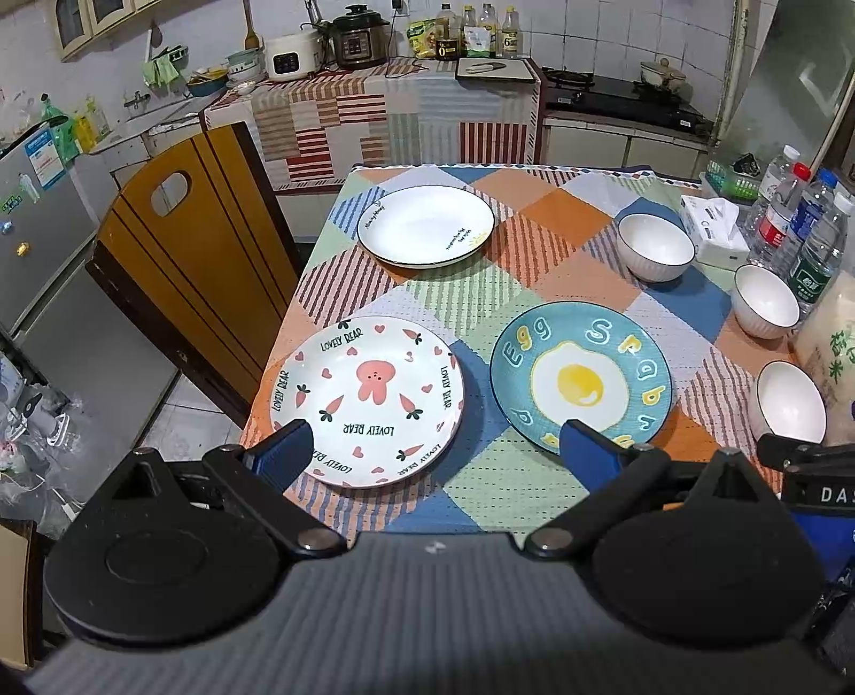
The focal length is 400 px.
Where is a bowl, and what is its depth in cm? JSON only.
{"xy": [764, 302], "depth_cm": 43.5}
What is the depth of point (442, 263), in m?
0.52
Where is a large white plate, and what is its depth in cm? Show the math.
Pixel: (422, 225)
Edge pixels: (357, 226), (494, 226)
Size in pixels = 494 − 357 = 137 px
Real size ≈ 20.3 cm
Depth = focal length × real size / size in pixels = 400 × 20.3 / 137 = 59.3 cm
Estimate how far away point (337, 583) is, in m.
0.05
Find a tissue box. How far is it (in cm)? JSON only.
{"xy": [708, 221], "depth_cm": 51.7}
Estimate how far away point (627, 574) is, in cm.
4.7
